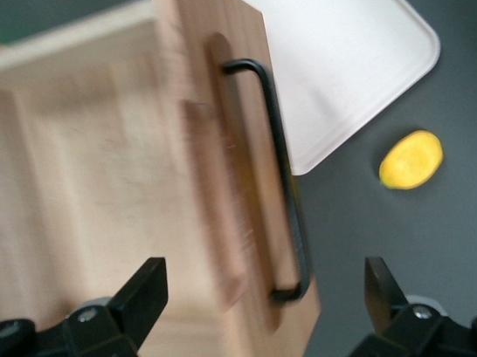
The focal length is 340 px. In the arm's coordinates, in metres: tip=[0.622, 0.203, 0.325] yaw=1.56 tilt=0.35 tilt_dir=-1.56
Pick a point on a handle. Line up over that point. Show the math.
Handle: at (292, 190)
Going straight down, the gripper lands at: (299, 222)
Gap right in the image ~ -0.004 m
Gap up in the image ~ 0.020 m
Image right, in the arm's axes = (cos(yaw), sin(yaw)) = (cos(1.56), sin(1.56)) = (0.011, 1.000)
Image up, in the arm's axes = (-sin(yaw), cos(yaw)) = (-1.000, 0.011)
Move = gap right * image right + gap up * image up = -0.004 * (0.011, 1.000) + 0.020 * (-1.000, 0.011) = (-0.020, -0.004) m
Goal = tip + move = (0.622, 0.203) + (-0.020, -0.004) = (0.602, 0.199) m
Distance to move = sqrt((-0.020)**2 + (-0.004)**2) = 0.02040 m
Lined up to begin with (within 0.02 m)? 0.02040 >= 0.02, so no
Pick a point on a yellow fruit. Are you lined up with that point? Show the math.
Yellow fruit: at (414, 158)
Going straight down, the gripper lands at: (299, 222)
Gap right in the image ~ 0.070 m
Gap up in the image ~ 0.001 m
Image right, in the arm's axes = (cos(yaw), sin(yaw)) = (cos(1.56), sin(1.56)) = (0.011, 1.000)
Image up, in the arm's axes = (-sin(yaw), cos(yaw)) = (-1.000, 0.011)
Move = gap right * image right + gap up * image up = 0.070 * (0.011, 1.000) + 0.001 * (-1.000, 0.011) = (0.000, 0.070) m
Goal = tip + move = (0.622, 0.203) + (0.000, 0.070) = (0.622, 0.273) m
Distance to move = sqrt(0.000**2 + 0.070**2) = 0.070 m
Lined up (within 0.02 m)? 0.070 >= 0.02, so no
